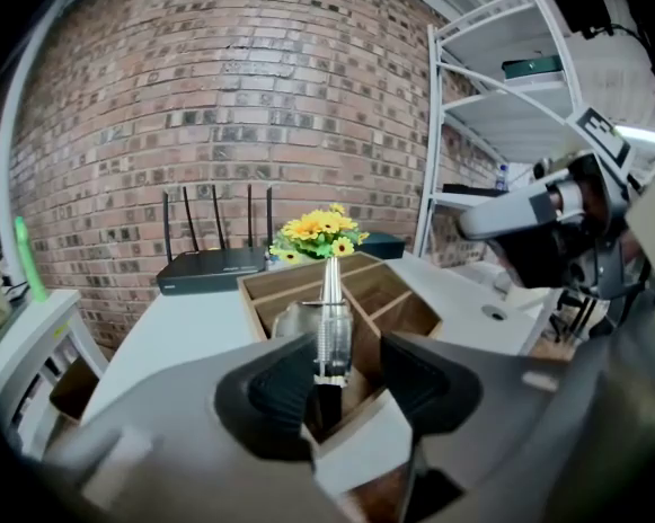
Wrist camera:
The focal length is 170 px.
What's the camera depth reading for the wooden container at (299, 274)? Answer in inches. Approximately 8.5 inches.
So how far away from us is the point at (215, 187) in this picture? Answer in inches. Roughly 17.8 inches.
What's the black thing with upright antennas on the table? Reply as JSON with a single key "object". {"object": "router"}
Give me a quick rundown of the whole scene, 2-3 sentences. A gripper with dark fingertips is in front of a white table, with a metallic object between its fingers and a compartmented wooden box just beyond. A black router with several antennas and a bunch of yellow flowers sit further back on the table against a brick wall. On the right there's a white shelving unit and what looks like another robot arm.
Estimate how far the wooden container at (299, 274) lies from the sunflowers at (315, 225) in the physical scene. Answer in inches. 5.3 inches or so.
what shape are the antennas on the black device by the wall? long, thin and straight, like sticks
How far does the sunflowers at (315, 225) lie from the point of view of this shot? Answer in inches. It's 12.6 inches away.
